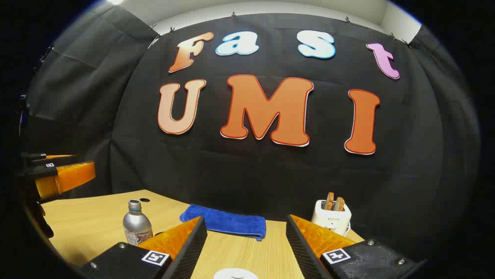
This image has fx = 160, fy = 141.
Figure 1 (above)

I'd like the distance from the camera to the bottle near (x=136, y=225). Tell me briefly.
Around 188 millimeters.
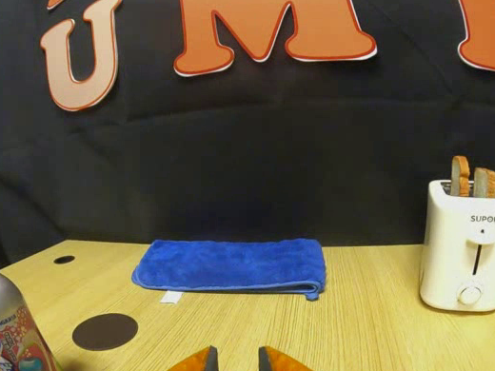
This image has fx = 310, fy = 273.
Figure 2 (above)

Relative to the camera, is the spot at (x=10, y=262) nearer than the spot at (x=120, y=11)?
no
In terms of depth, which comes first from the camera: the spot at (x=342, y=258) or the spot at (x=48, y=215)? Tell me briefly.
Pretty sure it's the spot at (x=342, y=258).
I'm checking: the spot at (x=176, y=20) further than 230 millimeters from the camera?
yes
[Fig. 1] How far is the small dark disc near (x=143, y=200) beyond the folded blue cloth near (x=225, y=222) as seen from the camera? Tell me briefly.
by 78 millimeters
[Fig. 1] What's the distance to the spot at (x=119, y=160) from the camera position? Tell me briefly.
It's about 759 millimeters away.
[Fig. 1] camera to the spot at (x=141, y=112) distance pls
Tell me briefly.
Close to 782 millimeters.
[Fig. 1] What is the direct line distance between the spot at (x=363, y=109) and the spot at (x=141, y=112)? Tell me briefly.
Looks like 1145 millimeters.
